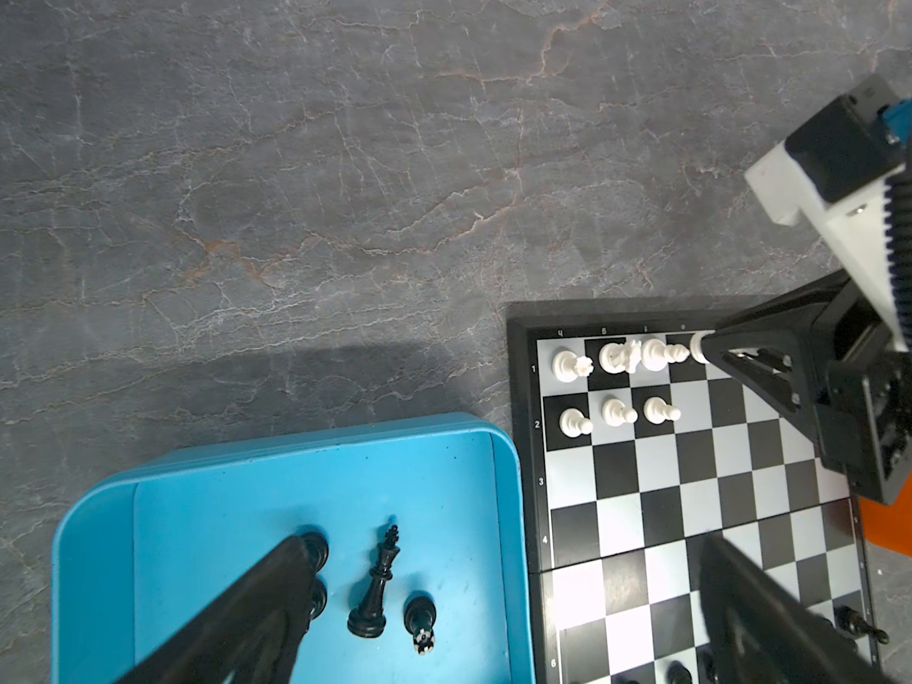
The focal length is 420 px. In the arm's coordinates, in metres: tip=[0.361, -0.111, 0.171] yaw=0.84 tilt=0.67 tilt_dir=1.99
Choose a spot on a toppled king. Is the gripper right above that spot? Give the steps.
Toppled king: at (375, 584)
Going straight down, the gripper lands at: (419, 448)
Offset right in the image ≈ -0.023 m
Offset up in the image ≈ -0.063 m
Image right, in the arm's axes = (cos(yaw), sin(yaw)) = (cos(0.84), sin(0.84)) = (0.667, 0.745)
Image up, in the arm's axes = (-sin(yaw), cos(yaw)) = (-0.745, 0.667)
Move = offset right * image right + offset up * image up = -0.023 * (0.667, 0.745) + (-0.063) * (-0.745, 0.667) = (0.032, -0.059) m
Goal = tip + move = (0.361, -0.111) + (0.032, -0.059) = (0.393, -0.170) m
Length of the move = sqrt(0.032^2 + (-0.059)^2) = 0.067 m
Lined up (within 0.02 m)? 0.067 >= 0.02, so no
